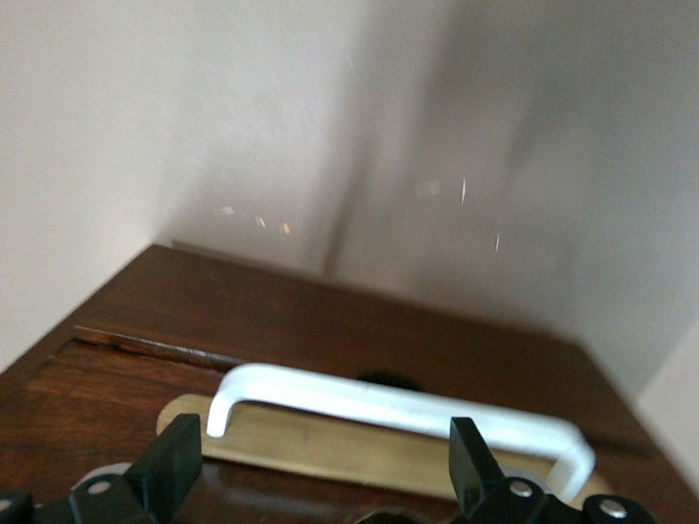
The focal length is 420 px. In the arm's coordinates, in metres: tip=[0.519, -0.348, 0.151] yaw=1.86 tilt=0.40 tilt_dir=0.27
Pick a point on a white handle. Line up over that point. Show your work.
White handle: at (399, 409)
Going straight down, the gripper lands at: (339, 248)
Offset right in the picture: about 0.029 m
Offset up in the picture: about 0.003 m
Picture right, in the arm's axes = (cos(yaw), sin(yaw)) = (cos(1.86), sin(1.86)) = (-0.285, 0.958)
Picture up, in the arm's axes = (-sin(yaw), cos(yaw)) = (-0.958, -0.285)
Move = offset right * picture right + offset up * picture up = 0.029 * (-0.285, 0.958) + 0.003 * (-0.958, -0.285) = (-0.011, 0.027) m
New position = tip + move = (0.519, -0.348) + (-0.011, 0.027) = (0.508, -0.321) m
Length of the move = sqrt((-0.011)^2 + 0.027^2) = 0.029 m
Lined up to begin with (within 0.02 m)? 0.029 >= 0.02, so no
